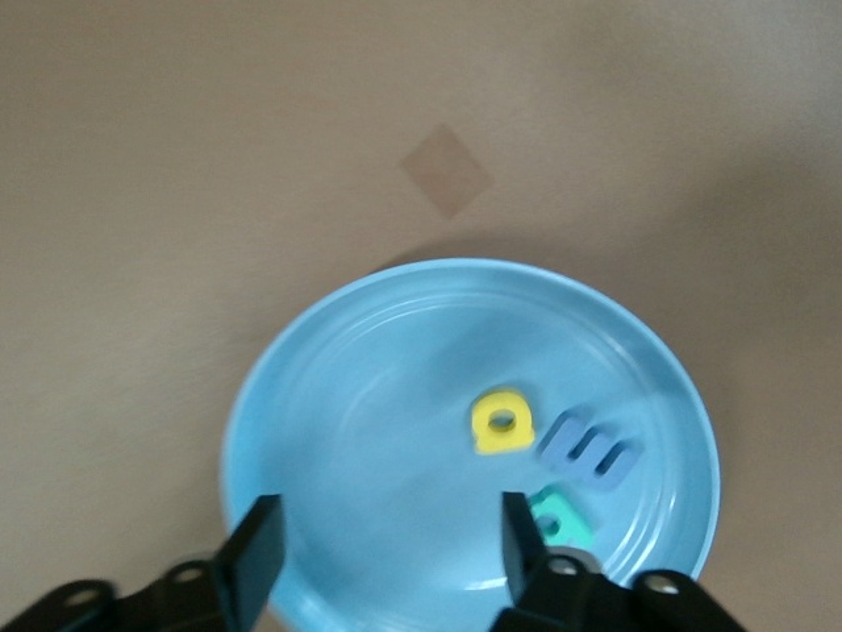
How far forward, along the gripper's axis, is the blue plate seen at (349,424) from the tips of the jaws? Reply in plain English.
For the fingertips to be even with the blue plate seen at (349,424), the arm must advance 0.055 m.
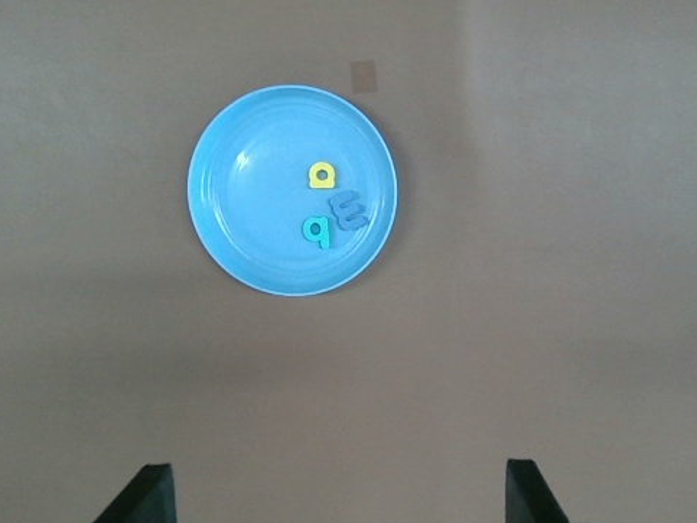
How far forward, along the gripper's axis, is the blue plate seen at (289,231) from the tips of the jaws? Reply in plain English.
For the fingertips to be even with the blue plate seen at (289,231), the arm must advance 0.392 m.
